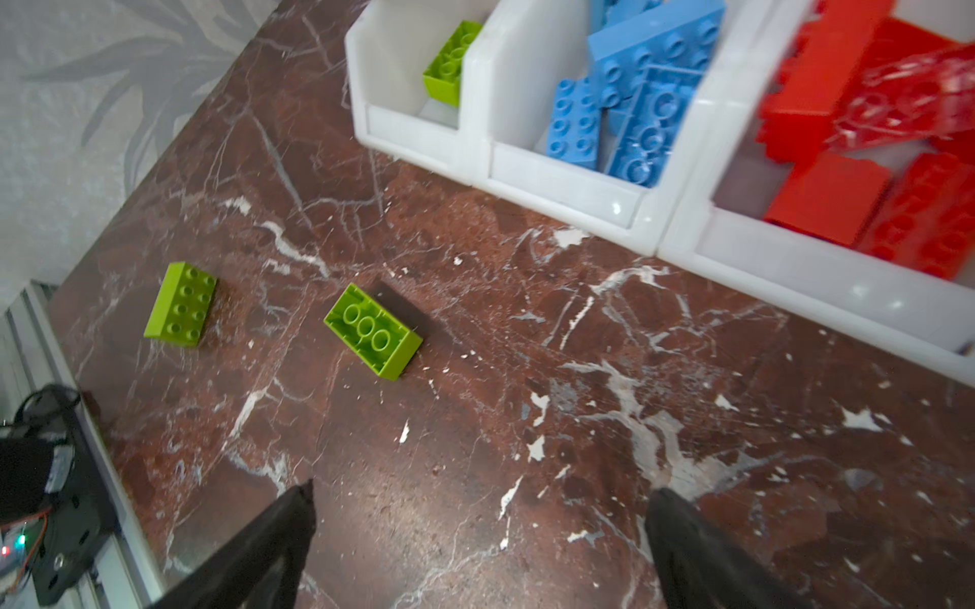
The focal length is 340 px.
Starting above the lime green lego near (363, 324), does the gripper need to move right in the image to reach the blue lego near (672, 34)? Yes
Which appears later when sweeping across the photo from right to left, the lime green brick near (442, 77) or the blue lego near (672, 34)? The lime green brick
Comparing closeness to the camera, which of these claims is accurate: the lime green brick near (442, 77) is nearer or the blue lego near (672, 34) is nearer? The blue lego is nearer
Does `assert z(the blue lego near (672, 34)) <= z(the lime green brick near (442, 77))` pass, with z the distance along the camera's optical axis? Yes
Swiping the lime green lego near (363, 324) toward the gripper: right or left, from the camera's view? Right
